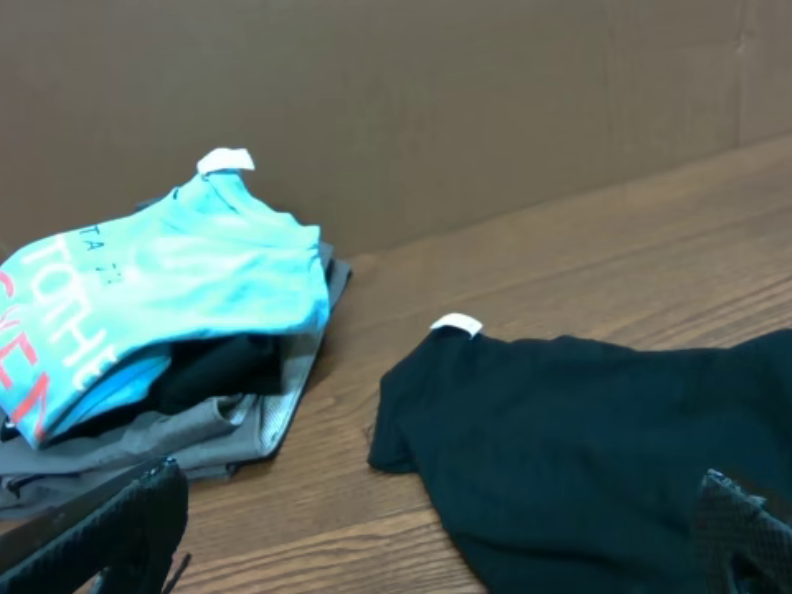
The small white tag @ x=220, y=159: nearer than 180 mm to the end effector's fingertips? No
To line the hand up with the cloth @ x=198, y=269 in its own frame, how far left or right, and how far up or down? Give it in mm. 178 mm to the left; 79 mm down
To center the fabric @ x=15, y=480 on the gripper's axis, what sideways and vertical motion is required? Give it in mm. 293 mm to the left; 199 mm down
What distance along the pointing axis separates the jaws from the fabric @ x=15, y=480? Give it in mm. 199 mm
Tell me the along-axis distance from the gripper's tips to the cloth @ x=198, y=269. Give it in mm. 286 mm
